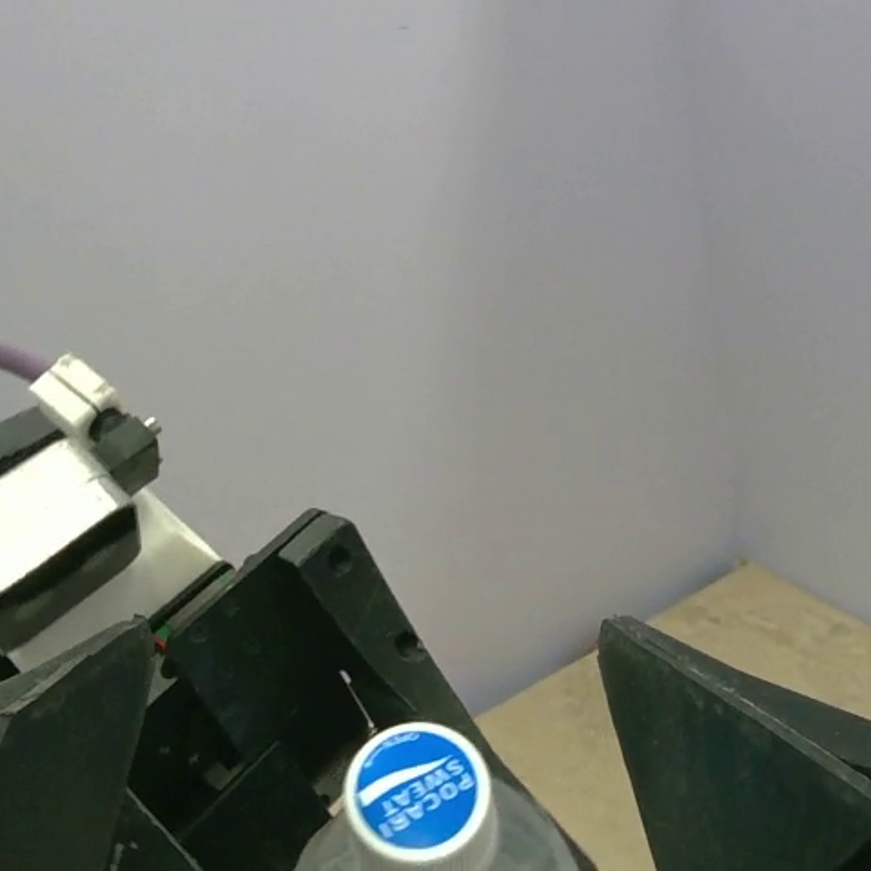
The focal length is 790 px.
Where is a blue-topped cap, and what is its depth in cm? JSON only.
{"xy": [420, 808], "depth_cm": 15.0}
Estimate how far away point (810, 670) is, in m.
0.82
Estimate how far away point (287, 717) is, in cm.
23.6
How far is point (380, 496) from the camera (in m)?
0.81
